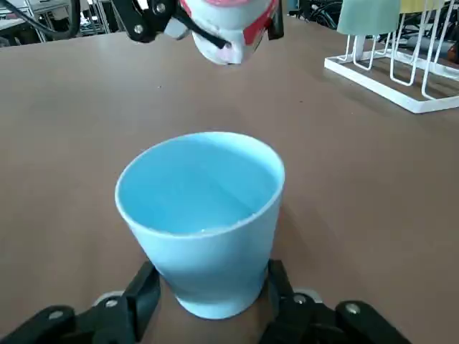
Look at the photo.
How far apart sideways are the gripper tips and the blue ceramic cup near (198, 197), and in what direction? Measure in centimetres. A rough figure will do.

Left 1 cm

Along the tool's pointing axis, how far past the tip is the blue ceramic cup near (198, 197)? Measure in centimetres. A rough figure will do.

2 cm

